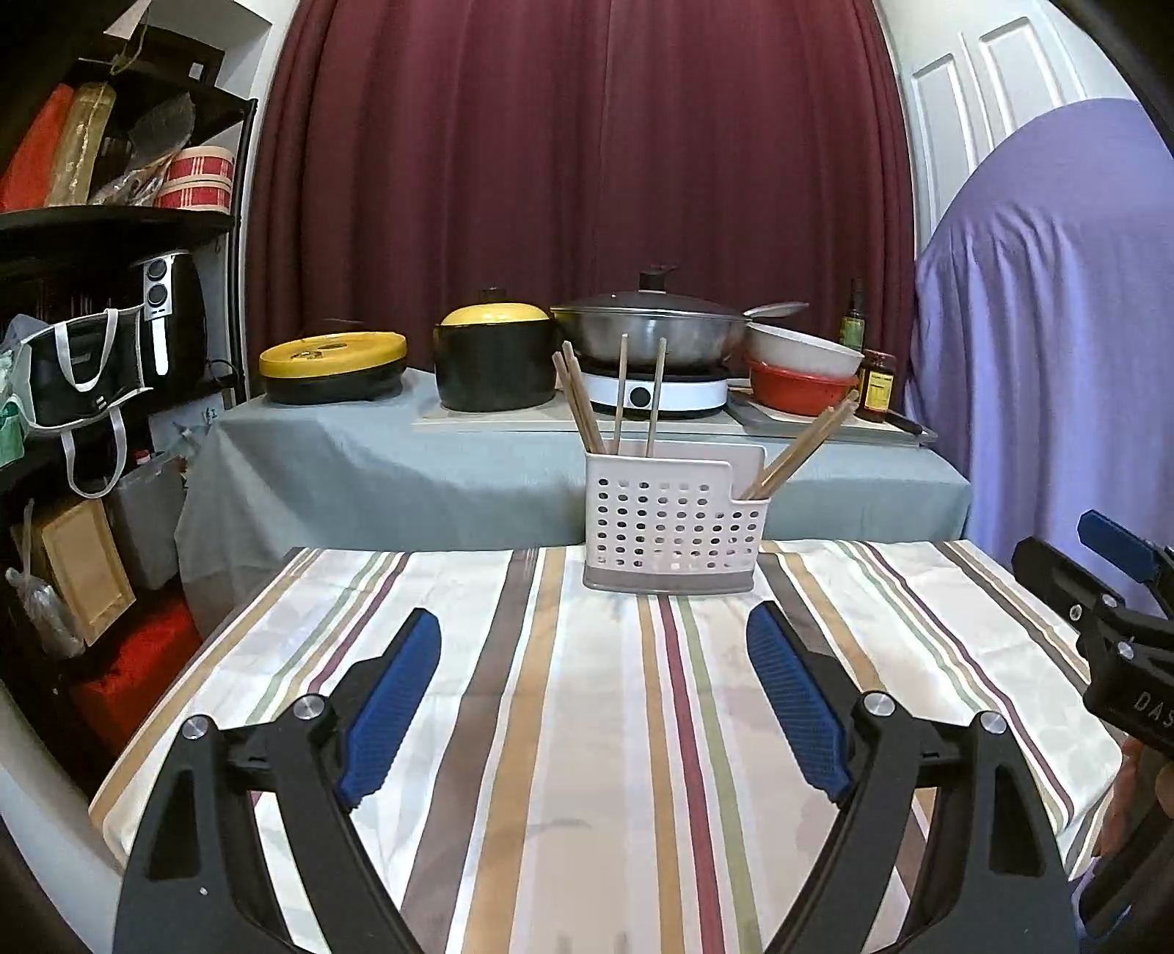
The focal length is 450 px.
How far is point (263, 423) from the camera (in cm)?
58.9
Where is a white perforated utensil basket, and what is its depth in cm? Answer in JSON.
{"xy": [666, 521], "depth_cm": 43.4}
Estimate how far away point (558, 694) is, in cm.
32.8
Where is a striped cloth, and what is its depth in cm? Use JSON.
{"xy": [596, 783], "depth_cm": 25.2}
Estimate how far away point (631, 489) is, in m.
0.426
